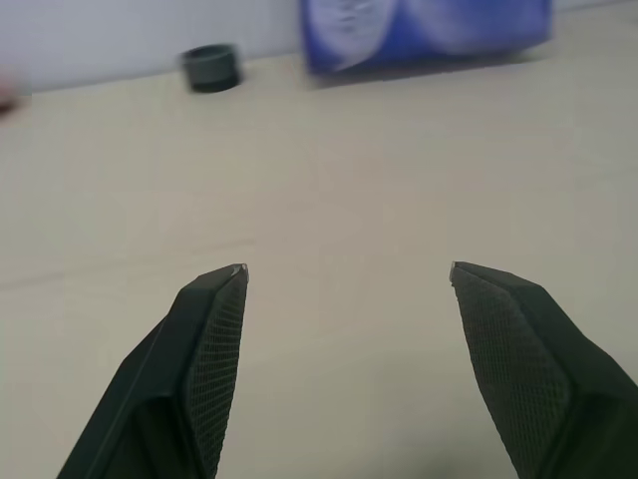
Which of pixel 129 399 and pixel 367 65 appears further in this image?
pixel 367 65

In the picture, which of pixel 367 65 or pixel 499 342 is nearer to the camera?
pixel 499 342

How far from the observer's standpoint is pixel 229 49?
442 mm

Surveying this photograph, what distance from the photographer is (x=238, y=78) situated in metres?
0.447

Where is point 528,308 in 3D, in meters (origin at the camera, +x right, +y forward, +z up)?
(0.038, 0.070, -0.012)

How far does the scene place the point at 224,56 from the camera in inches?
16.86

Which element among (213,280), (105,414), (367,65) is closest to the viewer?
(105,414)

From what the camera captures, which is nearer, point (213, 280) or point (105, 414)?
point (105, 414)

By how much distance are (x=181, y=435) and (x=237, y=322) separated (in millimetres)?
32

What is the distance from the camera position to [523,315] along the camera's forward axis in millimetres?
69

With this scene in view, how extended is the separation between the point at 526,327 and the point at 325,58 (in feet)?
1.200

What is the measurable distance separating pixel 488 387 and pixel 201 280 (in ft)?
0.214

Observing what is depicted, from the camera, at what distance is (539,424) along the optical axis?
0.064 meters

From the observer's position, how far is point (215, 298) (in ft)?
0.252

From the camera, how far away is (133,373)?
0.206 feet

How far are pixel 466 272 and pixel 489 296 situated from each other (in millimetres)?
13

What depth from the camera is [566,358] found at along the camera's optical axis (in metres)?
0.061

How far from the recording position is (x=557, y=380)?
0.197ft

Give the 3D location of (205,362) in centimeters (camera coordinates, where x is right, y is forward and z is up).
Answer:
(-2.0, 6.8, -2.1)

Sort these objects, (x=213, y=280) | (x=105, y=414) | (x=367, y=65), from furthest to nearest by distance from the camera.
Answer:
(x=367, y=65), (x=213, y=280), (x=105, y=414)

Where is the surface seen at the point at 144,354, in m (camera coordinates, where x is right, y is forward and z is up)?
(-0.029, 0.065, -0.019)

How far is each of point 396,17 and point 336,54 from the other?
0.213ft

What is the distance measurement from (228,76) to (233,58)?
2.3 cm
